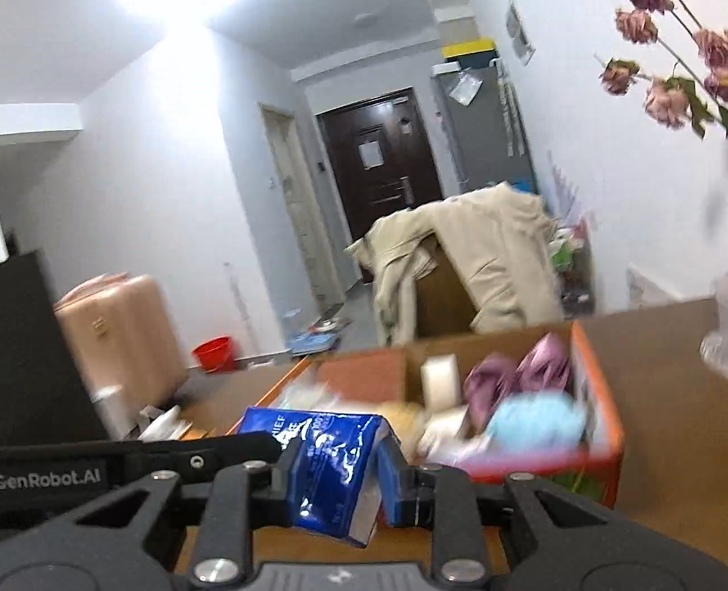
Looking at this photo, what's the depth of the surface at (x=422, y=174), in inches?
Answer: 179.5 inches or so.
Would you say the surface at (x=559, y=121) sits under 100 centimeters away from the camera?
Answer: nope
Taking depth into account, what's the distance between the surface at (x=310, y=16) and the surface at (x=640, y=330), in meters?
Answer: About 3.633 meters, straight-line.
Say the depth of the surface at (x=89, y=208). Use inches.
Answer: I'd say 118.5 inches.
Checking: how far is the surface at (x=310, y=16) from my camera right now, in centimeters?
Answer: That's 302.4 centimeters.
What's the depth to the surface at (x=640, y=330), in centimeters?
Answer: About 49.6 centimeters from the camera.
